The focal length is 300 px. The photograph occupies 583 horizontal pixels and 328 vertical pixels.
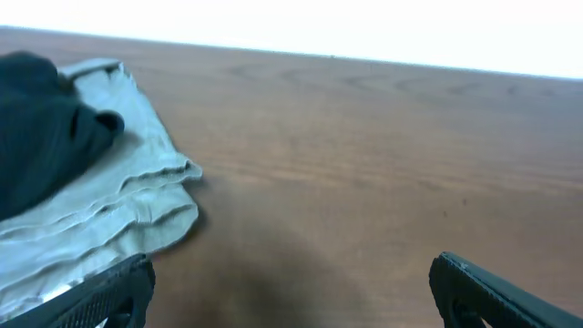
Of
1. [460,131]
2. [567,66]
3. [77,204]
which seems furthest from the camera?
[567,66]

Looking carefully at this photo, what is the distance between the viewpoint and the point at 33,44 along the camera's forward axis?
47.9 cm

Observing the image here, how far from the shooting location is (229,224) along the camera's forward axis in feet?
0.90

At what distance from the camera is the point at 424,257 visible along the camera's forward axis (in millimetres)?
273

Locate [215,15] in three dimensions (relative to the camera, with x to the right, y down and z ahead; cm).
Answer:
(-13.8, -26.1, 51.6)

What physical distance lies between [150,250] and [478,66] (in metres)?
0.69

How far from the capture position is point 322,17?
0.53m

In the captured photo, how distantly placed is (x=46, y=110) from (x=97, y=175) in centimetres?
5.6

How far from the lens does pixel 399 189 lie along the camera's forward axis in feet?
1.10

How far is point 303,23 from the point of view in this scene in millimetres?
533

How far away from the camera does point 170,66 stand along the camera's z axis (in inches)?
18.81

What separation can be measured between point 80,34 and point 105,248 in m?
0.52

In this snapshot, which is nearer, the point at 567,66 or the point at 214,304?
the point at 214,304

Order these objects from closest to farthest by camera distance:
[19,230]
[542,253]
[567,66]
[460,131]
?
[19,230]
[542,253]
[460,131]
[567,66]

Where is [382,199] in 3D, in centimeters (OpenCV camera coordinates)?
(9.6, 3.8, 32.0)

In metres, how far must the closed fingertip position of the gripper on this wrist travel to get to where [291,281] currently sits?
0.16

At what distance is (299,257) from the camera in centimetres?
25.9

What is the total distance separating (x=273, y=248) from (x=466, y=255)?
0.18 meters

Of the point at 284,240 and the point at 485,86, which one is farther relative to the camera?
the point at 485,86

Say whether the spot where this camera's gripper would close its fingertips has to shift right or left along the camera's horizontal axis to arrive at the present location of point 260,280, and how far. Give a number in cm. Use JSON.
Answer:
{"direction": "left", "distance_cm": 2.6}

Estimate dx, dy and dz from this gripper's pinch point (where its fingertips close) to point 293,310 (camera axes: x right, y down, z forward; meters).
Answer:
(0.001, 0.077, 0.130)

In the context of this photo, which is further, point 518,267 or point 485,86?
point 485,86

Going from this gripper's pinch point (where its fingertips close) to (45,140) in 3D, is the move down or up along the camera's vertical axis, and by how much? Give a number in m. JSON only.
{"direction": "up", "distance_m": 0.050}

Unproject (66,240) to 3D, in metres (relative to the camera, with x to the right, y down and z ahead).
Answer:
(-0.146, 0.049, 0.187)

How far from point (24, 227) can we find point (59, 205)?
0.02m

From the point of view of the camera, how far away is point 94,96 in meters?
0.31

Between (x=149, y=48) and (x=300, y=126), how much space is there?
1.058ft
